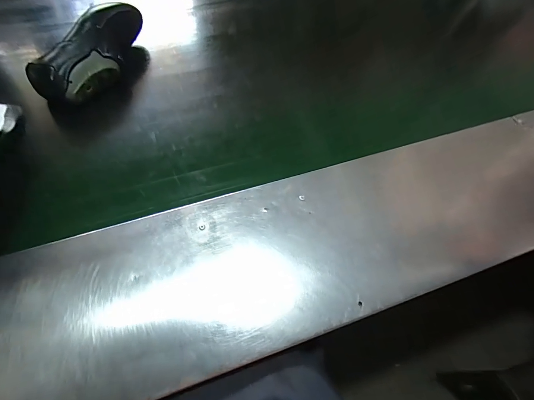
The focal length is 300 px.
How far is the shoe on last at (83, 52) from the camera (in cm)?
58.9
